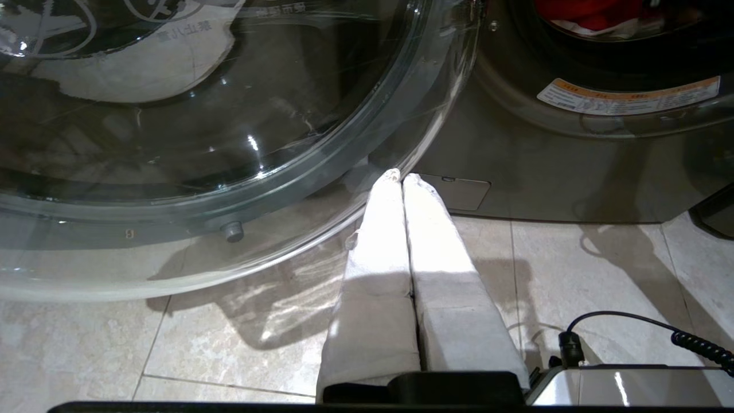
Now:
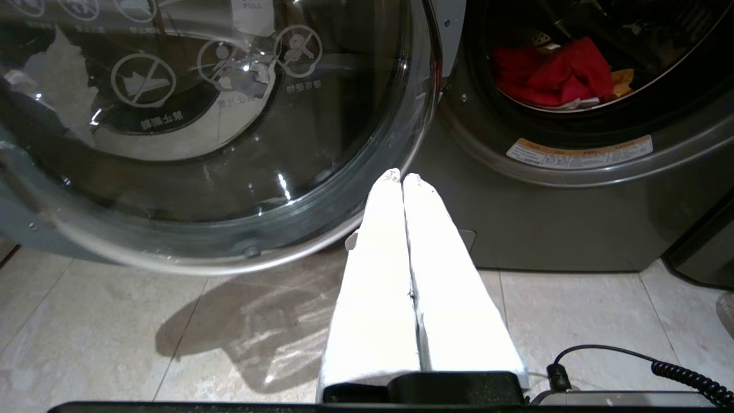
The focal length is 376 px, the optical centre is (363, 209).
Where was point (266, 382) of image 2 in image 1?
[263, 338]
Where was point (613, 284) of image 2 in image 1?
[631, 236]
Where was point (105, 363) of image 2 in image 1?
[94, 318]
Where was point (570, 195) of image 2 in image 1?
[605, 146]
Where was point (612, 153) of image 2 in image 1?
[665, 97]
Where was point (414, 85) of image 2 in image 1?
[438, 14]
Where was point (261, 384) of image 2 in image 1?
[257, 340]
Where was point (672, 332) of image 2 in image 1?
[688, 288]
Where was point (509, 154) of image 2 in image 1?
[540, 96]
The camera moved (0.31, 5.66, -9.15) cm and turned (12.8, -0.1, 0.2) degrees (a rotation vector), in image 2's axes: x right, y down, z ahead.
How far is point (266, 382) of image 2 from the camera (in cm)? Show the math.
In image 1: (263, 338)
Lens distortion: small
Corrected for the turn = (263, 338) rotated by (-12.8, 0.1, -0.2) degrees = (253, 442)
Shift in y = 442 − 382 = 60 px
Pixels from centre = 442 − 209 = 233 px
Depth = (focal length × move down − pixels from centre × move ahead) / shift = (376 × 5.66 − 233 × (-9.15)) / 60 = (2128.16 − (-2131.95)) / 60 = 4260.11 / 60 = 71.0 cm
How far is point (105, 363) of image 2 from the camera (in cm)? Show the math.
In image 1: (94, 318)
Lens distortion: small
Corrected for the turn = (94, 318) rotated by (-12.8, 0.1, -0.2) degrees = (69, 418)
Shift in y = 418 − 363 = 55 px
Pixels from centre = 418 − 209 = 209 px
Depth = (focal length × move down − pixels from centre × move ahead) / shift = (376 × 5.66 − 209 × (-9.15)) / 55 = (2128.16 − (-1912.35)) / 55 = 4040.51 / 55 = 73.5 cm
